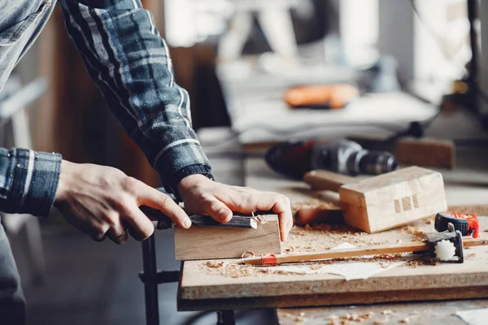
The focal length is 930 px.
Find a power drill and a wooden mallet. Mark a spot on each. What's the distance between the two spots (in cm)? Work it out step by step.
Power drill: at (328, 158), depth ≈ 191.5 cm
Wooden mallet: at (384, 196), depth ≈ 150.3 cm
Gap in the image plane ≈ 8.3 cm
Depth gap = 191.5 - 150.3 = 41.2 cm
Distance = sqrt(gap in the image plane^2 + depth gap^2) = sqrt(8.3^2 + 41.2^2) = 42.0 cm
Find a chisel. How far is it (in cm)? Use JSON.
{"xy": [199, 220], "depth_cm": 140.1}
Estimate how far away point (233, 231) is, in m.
1.398
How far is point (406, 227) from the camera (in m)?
1.531
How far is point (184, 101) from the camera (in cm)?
162.5
